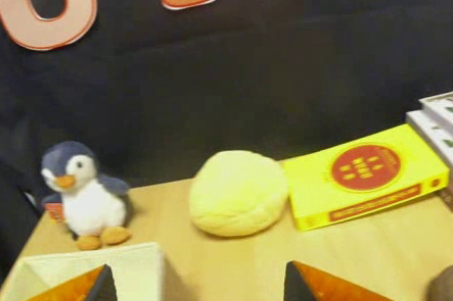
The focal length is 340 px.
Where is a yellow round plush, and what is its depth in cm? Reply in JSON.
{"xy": [241, 185], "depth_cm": 49.1}
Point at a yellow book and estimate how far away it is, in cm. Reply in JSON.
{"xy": [381, 169], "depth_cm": 50.2}
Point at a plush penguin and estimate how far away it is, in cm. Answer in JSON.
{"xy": [91, 193], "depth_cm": 56.4}
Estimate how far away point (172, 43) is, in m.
0.69
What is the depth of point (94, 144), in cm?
84.8
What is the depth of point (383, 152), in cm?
53.3
